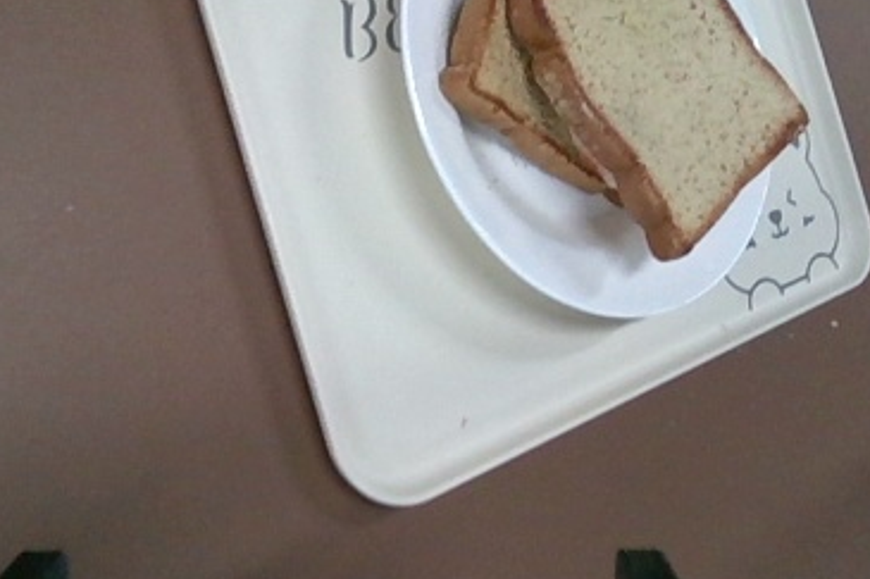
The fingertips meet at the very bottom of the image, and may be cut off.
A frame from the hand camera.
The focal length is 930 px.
Sideways and up-down adjustment to point the claw at the top slice at pixel column 656, row 70? No need to be exact. Say it as you would aloud.
right by one hundred twenty millimetres, up by one hundred six millimetres
Which way should you move, and how far in each direction, so you point directly at the plate at pixel column 506, row 198? No need to be exact. Say it as you would aloud.
right by fifty-six millimetres, up by forty-nine millimetres
Fingertips: closer than 530 millimetres to the tray at pixel column 349, row 258?
yes
